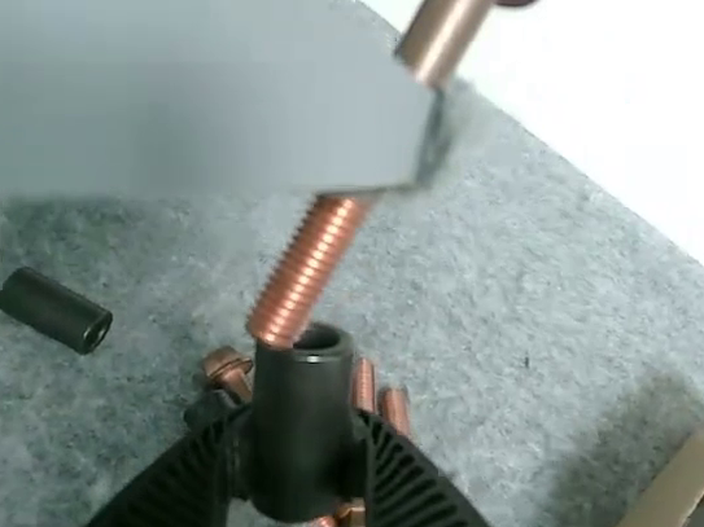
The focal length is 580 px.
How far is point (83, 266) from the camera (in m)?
0.224
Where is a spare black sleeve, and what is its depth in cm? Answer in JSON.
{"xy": [56, 312], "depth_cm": 19.5}
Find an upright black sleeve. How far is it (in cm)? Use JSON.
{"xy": [302, 414], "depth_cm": 11.2}
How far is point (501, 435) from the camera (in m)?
0.244
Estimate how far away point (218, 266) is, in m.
0.248
